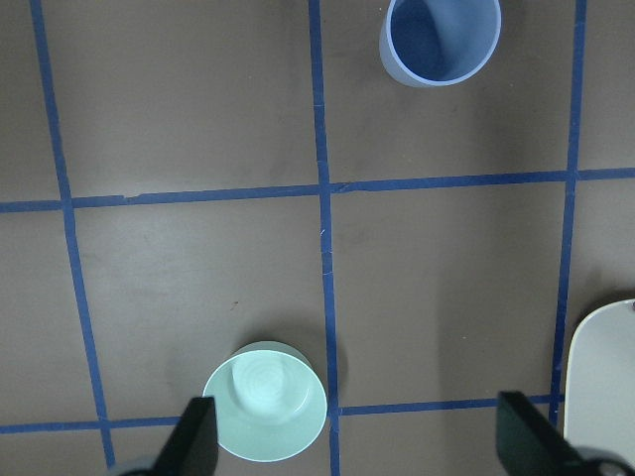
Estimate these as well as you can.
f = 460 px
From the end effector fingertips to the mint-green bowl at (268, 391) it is 0.341 m.
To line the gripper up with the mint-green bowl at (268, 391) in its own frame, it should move 0.068 m left and 0.133 m down.
